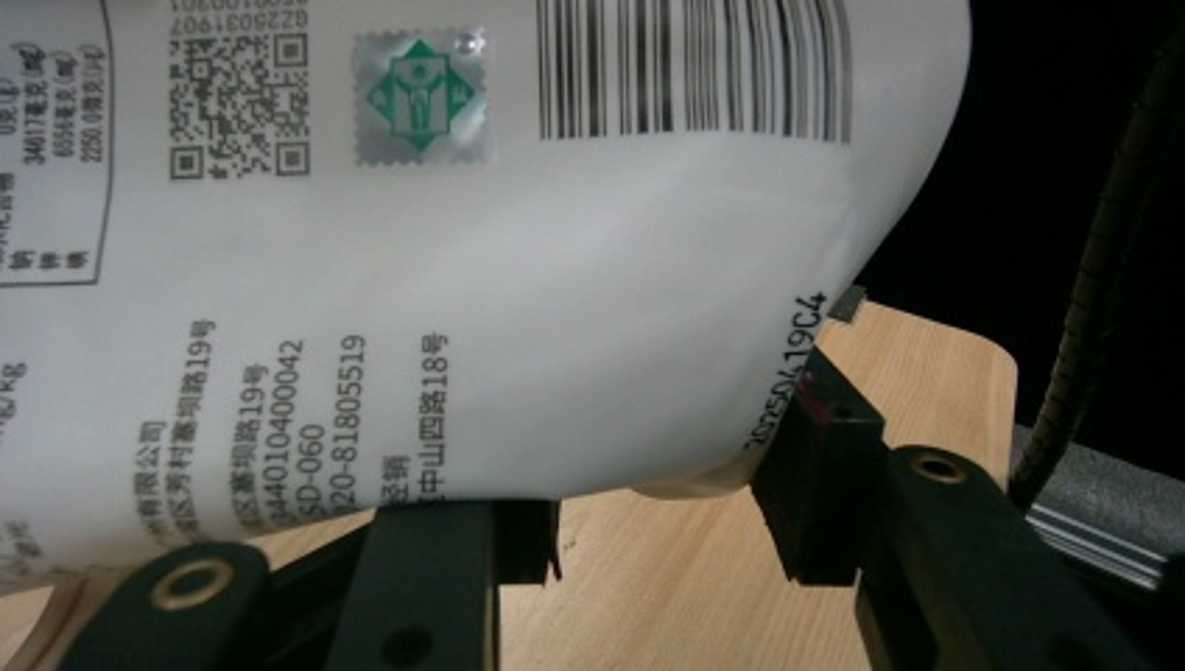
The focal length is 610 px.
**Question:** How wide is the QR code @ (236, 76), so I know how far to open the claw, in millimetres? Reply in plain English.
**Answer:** The width of the QR code @ (236, 76) is 14 millimetres.

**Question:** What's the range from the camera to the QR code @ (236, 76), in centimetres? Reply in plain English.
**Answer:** The z-distance from the camera to the QR code @ (236, 76) is 6.2 centimetres.

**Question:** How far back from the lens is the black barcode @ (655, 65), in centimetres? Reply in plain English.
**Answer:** The camera is separated from the black barcode @ (655, 65) by 6.2 centimetres.

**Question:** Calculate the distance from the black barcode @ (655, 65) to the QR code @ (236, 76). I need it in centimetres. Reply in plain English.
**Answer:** The QR code @ (236, 76) lies at a distance from the black barcode @ (655, 65) of about 4.3 centimetres.

